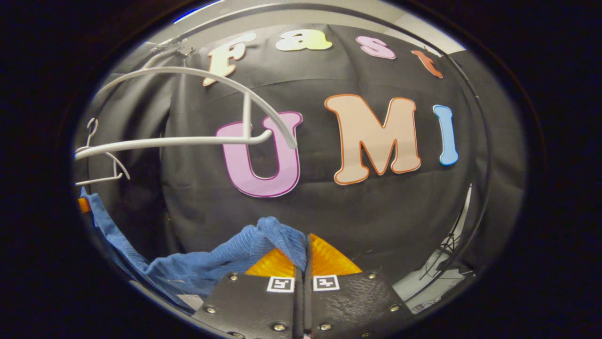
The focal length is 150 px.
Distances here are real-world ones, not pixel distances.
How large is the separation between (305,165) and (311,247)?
35.7 cm

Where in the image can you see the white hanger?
(211, 113)

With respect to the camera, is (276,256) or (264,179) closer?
(276,256)

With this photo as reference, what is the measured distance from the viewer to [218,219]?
481 millimetres

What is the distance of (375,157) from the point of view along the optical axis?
434mm

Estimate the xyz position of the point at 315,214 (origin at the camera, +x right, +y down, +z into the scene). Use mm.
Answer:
(44, 152, 473)

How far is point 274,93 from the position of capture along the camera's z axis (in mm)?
428

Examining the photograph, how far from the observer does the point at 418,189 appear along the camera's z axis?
0.446 m

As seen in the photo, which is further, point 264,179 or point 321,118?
point 264,179

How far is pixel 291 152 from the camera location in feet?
1.490

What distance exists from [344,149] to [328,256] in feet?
1.263

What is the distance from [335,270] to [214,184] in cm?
52.4

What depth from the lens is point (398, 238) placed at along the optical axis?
0.465m

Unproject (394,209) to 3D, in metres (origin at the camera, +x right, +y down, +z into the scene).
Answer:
(0.331, 0.147, 0.457)

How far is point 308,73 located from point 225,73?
1.100 ft

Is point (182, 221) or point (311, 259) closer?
point (311, 259)

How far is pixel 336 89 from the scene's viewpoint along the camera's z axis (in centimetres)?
41.6

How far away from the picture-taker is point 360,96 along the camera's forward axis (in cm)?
40.5
